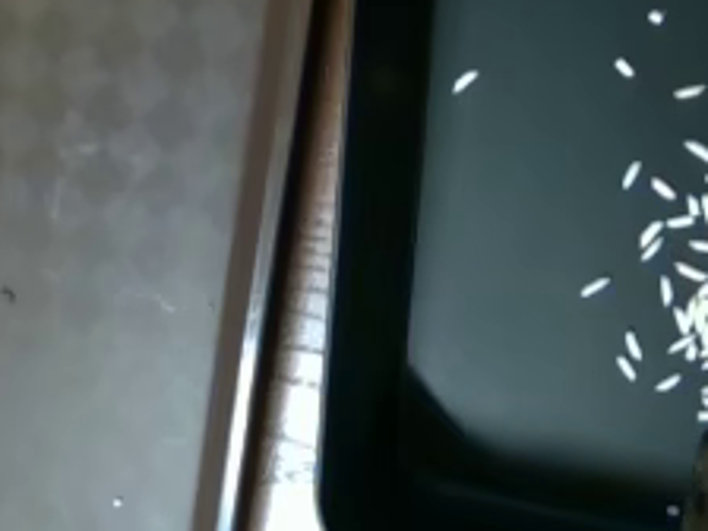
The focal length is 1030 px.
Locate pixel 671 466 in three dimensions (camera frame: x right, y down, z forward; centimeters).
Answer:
(7.1, 4.4, 24.5)

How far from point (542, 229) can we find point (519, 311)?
0.020 meters

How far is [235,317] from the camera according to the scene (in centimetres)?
26.1

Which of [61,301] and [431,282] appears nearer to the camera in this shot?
[431,282]

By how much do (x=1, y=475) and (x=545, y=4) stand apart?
0.641ft

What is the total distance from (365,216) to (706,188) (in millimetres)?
73

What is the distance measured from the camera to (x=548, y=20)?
22.5cm

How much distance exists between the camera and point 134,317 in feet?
0.880

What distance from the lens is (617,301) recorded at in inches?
9.37

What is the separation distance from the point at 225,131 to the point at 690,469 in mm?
132

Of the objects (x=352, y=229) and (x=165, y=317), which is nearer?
(x=352, y=229)

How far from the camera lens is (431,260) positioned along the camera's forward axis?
0.805 feet

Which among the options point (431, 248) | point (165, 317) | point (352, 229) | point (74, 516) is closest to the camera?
point (352, 229)

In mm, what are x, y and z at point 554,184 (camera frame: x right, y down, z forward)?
(44, -19, 234)

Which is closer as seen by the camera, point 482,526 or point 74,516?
point 482,526

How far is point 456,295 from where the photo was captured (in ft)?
0.808

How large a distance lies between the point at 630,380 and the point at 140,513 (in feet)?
0.437

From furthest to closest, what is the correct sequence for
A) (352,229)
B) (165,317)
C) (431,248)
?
(165,317) → (431,248) → (352,229)

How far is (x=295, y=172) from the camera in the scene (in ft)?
0.813

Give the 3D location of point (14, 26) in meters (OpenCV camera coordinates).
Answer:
(-0.088, -0.062, 0.255)

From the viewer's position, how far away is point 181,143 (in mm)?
253

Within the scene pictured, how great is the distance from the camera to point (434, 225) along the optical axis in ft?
0.797

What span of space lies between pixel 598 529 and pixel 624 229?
2.81 inches
